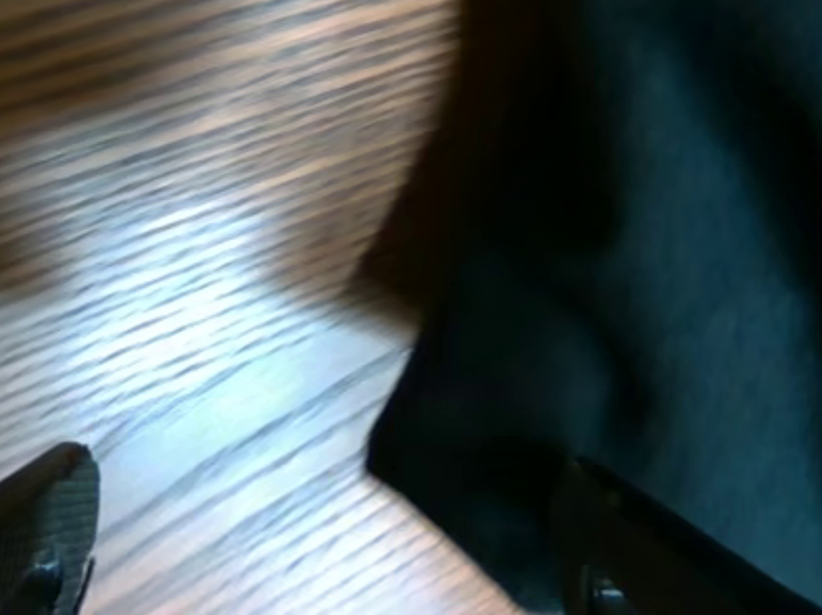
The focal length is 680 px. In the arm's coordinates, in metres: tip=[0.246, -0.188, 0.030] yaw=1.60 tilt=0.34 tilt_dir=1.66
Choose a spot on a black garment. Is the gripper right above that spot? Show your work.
Black garment: at (710, 326)
Going straight down, the gripper lands at: (254, 333)
Error right in the image: about 0.056 m
Error up in the image: about 0.019 m
Image right, in the arm's axes = (cos(yaw), sin(yaw)) = (cos(1.60), sin(1.60)) = (-0.029, 1.000)
Image up, in the arm's axes = (-sin(yaw), cos(yaw)) = (-1.000, -0.029)
Move = error right * image right + error up * image up = 0.056 * (-0.029, 1.000) + 0.019 * (-1.000, -0.029) = (-0.021, 0.055) m
Target = tip + move = (0.246, -0.188) + (-0.021, 0.055) = (0.225, -0.133) m
Length of the move = sqrt((-0.021)^2 + 0.055^2) = 0.059 m
Lined up (within 0.02 m)? 0.059 >= 0.02, so no
